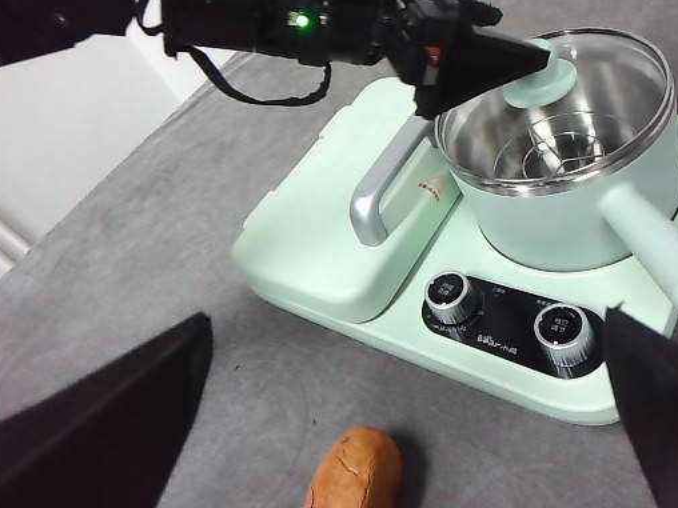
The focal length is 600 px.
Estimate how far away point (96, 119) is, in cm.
147.9
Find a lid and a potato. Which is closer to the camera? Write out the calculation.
Lid: at (507, 148), depth ≈ 42.9 cm
Potato: at (359, 474), depth ≈ 38.3 cm
Compare the depths: 38.3 < 42.9
Closer to the camera: potato
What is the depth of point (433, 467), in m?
0.416
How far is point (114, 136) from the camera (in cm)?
151.7
